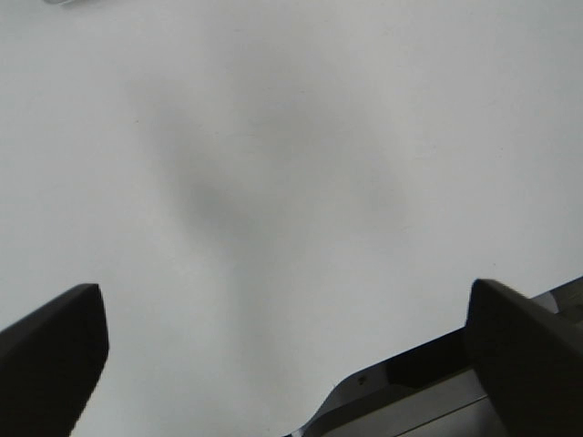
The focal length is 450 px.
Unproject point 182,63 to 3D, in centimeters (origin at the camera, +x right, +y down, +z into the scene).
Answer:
(-7.7, -9.7, 32.4)

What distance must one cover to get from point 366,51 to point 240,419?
29.0 centimetres

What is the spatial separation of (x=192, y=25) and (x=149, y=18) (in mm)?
31

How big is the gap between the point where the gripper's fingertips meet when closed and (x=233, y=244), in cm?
21.7

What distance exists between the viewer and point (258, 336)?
13.33 inches

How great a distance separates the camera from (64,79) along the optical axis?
31.9cm

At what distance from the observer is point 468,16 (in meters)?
0.342

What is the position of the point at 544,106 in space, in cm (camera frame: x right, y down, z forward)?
(19.7, -7.2, 35.1)

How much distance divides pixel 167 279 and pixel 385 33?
0.797ft

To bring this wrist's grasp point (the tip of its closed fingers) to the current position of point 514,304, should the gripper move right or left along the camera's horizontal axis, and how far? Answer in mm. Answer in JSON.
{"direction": "right", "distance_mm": 51}

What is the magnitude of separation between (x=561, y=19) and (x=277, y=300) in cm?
30.7

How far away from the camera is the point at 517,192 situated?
35.1 cm

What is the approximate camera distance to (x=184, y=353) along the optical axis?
335 mm

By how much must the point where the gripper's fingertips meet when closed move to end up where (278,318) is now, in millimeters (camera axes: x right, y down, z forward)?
(-9, 58, 218)

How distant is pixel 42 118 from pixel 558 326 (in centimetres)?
33.2

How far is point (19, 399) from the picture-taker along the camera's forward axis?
8.4 cm

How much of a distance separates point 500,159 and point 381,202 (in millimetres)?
99

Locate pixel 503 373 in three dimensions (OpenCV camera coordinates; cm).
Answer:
(4.9, 4.1, 10.5)

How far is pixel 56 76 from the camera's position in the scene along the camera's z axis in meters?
0.319

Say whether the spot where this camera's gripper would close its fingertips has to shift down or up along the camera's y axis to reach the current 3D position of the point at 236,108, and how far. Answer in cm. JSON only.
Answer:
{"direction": "up", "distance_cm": 9.7}

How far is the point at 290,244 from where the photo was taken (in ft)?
1.106

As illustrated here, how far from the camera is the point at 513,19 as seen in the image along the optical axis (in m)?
0.346
